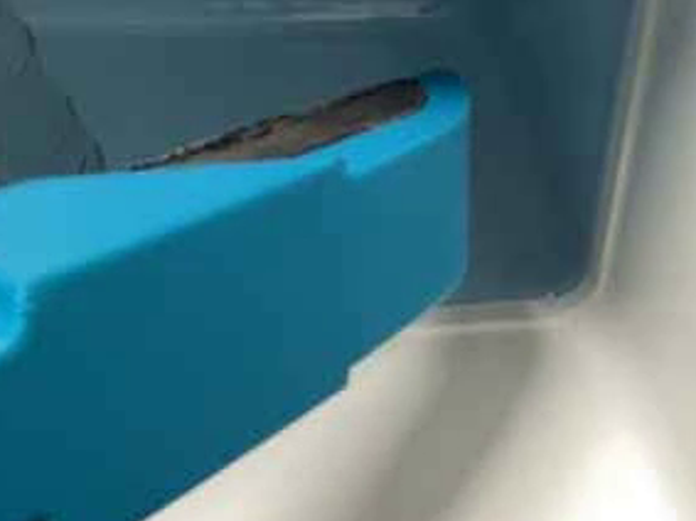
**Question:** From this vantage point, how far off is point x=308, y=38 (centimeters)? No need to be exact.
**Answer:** It's about 31 cm away.

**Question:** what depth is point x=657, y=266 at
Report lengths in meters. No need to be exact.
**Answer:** Estimated at 0.18 m.

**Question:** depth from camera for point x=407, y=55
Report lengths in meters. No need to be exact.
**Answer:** Maybe 0.30 m.

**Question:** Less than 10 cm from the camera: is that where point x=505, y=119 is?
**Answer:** No.

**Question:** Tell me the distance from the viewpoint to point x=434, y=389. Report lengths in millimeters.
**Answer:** Somewhere near 205 mm.

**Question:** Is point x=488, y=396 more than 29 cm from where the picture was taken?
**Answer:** No.

